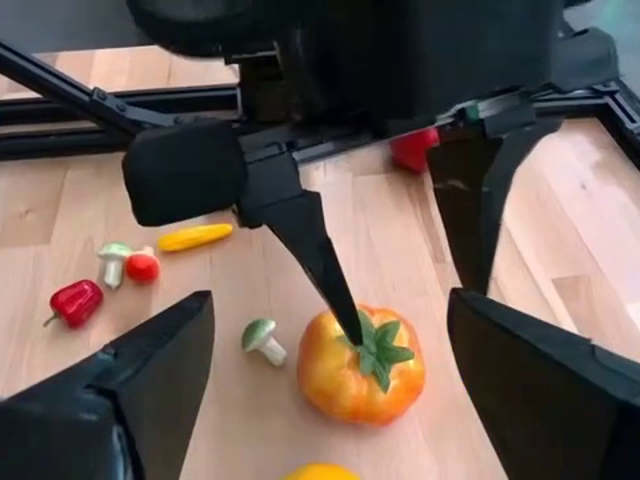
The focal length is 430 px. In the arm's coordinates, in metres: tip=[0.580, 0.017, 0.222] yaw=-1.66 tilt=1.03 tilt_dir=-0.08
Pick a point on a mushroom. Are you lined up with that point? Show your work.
Mushroom: at (263, 339)
Where the gripper would land if lowered straight down: (304, 478)
Offset right in the picture ≈ -0.029 m
Offset up in the picture ≈ 0.085 m
Picture right, in the arm's axes = (cos(yaw), sin(yaw)) = (cos(-1.66), sin(-1.66)) = (-0.089, -0.996)
Picture up, in the arm's axes = (-sin(yaw), cos(yaw)) = (0.996, -0.089)
Move = offset right × picture right + offset up × picture up = -0.029 × (-0.089, -0.996) + 0.085 × (0.996, -0.089) = (0.087, 0.021) m
Goal = tip + move = (0.580, 0.017) + (0.087, 0.021) = (0.667, 0.038) m
Distance to move = √(0.087² + 0.021²) = 0.089 m
Lined up (within 0.02 m)? 0.089 ≥ 0.02, so no
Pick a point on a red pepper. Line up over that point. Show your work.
Red pepper: at (76, 300)
Where the gripper would land if lowered straight down: (304, 478)
Offset right in the picture ≈ -0.168 m
Offset up in the picture ≈ 0.112 m
Picture right, in the arm's axes = (cos(yaw), sin(yaw)) = (cos(-1.66), sin(-1.66)) = (-0.089, -0.996)
Picture up, in the arm's axes = (-sin(yaw), cos(yaw)) = (0.996, -0.089)
Move = offset right × picture right + offset up × picture up = -0.168 × (-0.089, -0.996) + 0.112 × (0.996, -0.089) = (0.127, 0.157) m
Goal = tip + move = (0.580, 0.017) + (0.127, 0.157) = (0.707, 0.174) m
Distance to move = √(0.127² + 0.157²) = 0.202 m
Already lined up (within 0.02 m)? 0.202 ≥ 0.02, so no
